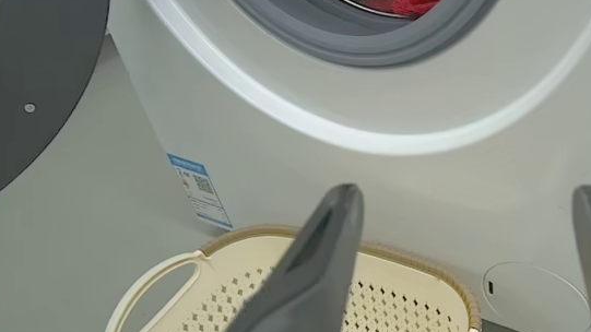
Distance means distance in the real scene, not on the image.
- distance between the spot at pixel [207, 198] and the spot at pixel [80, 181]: 36.2 centimeters
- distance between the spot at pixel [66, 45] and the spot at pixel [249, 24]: 14.6 centimeters
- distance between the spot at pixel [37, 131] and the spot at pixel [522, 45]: 39.9 centimeters
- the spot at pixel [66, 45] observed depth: 50.5 centimeters
